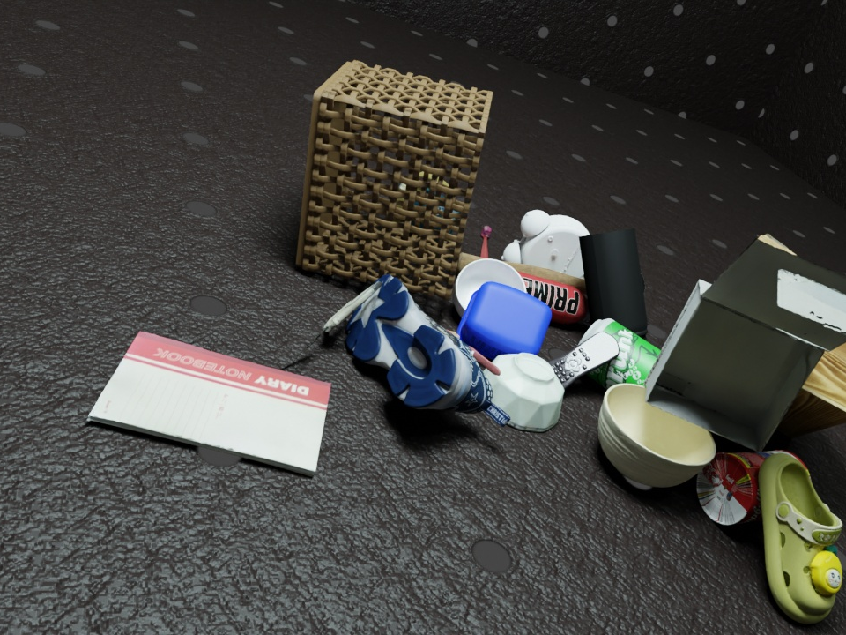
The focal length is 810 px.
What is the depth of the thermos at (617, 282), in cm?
123.5
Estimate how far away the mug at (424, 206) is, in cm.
132.4
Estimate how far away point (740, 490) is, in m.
0.966
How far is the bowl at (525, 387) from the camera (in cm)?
102.6
